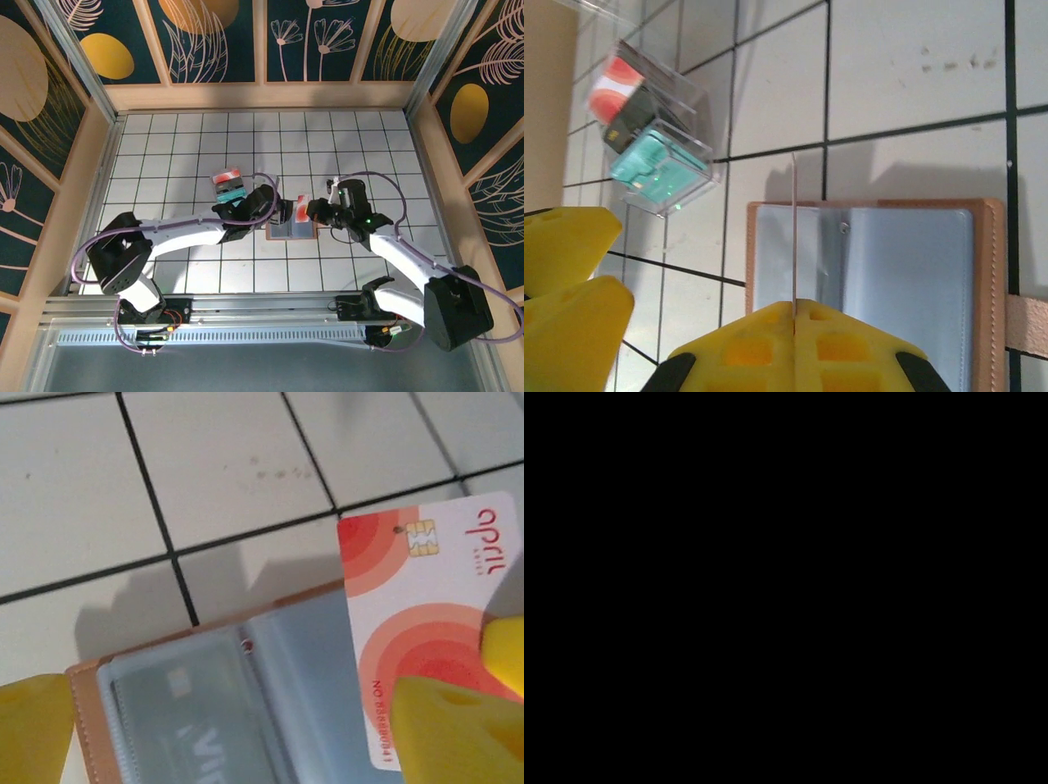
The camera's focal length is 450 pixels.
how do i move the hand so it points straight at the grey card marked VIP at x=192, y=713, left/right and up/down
left 1.5 cm, down 7.9 cm

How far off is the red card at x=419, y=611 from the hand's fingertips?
about 7.9 cm

